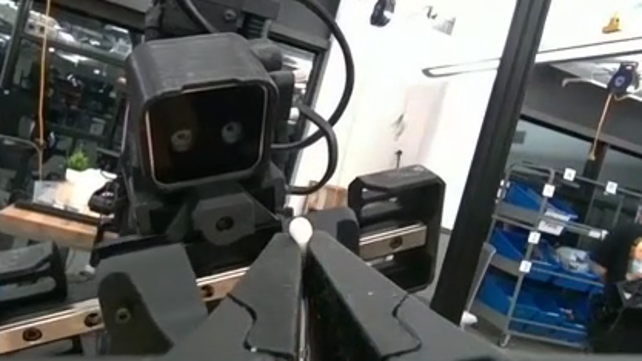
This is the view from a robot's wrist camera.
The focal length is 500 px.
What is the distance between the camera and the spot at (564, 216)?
5.069 m
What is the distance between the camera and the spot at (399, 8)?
4.822 m
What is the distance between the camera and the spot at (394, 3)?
4.712 m
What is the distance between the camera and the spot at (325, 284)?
0.083 m
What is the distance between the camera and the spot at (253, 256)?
0.193 m
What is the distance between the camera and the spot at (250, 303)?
0.071 m
